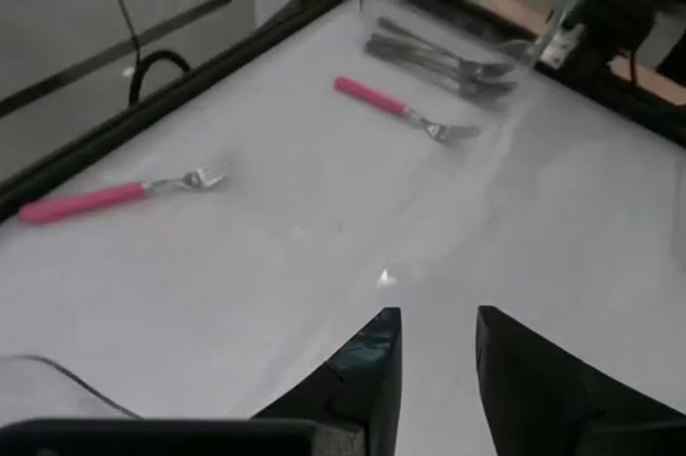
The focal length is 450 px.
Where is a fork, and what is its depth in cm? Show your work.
Pixel: (444, 133)
Edge pixels: (335, 87), (466, 137)
Span in pixels = sqrt((466 - 335)**2 + (137 - 87)**2) = 140 px
Actual span ~ 17.5 cm
Depth = focal length * actual span / span in pixels = 450 * 17.5 / 140 = 56.2 cm
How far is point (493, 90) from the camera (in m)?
0.62
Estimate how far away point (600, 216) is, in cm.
53.6
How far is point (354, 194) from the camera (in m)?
0.47
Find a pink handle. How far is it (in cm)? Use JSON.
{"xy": [44, 212], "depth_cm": 37.6}
